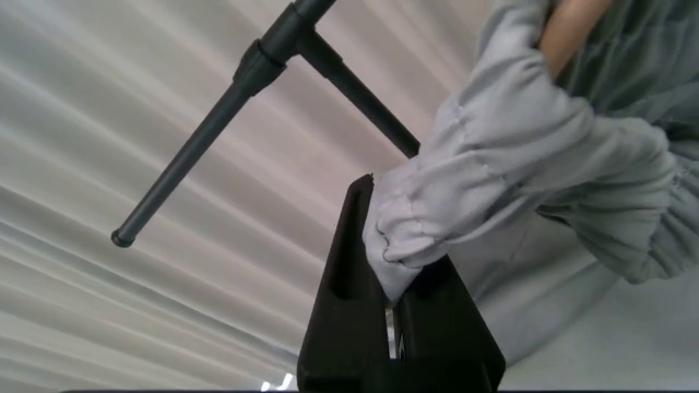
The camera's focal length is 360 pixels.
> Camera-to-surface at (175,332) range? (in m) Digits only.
1.69
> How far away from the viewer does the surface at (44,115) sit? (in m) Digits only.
1.06
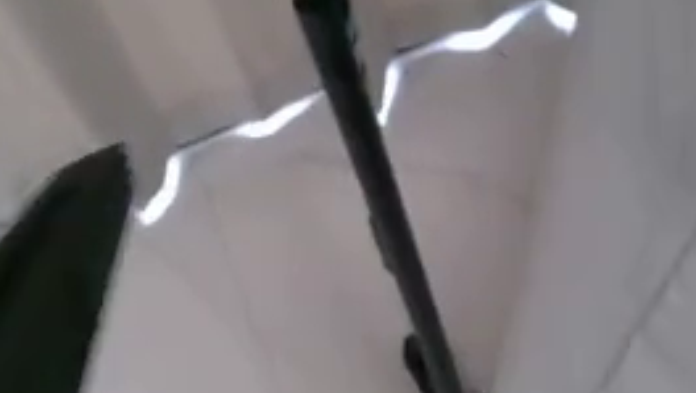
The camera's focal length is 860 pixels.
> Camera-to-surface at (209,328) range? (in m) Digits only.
1.30
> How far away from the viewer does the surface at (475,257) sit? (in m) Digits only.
1.27
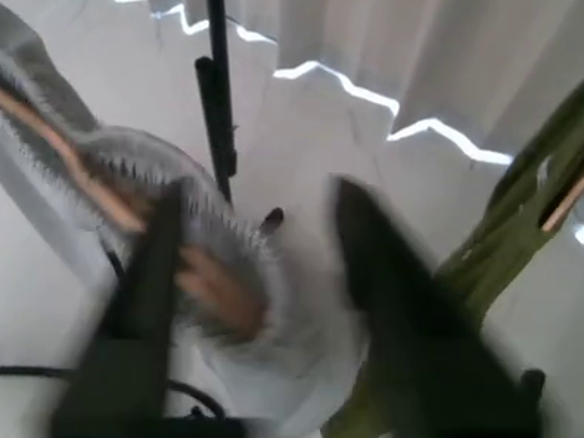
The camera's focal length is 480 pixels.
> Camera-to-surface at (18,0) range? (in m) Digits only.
1.74
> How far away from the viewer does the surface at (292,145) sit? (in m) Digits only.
1.48
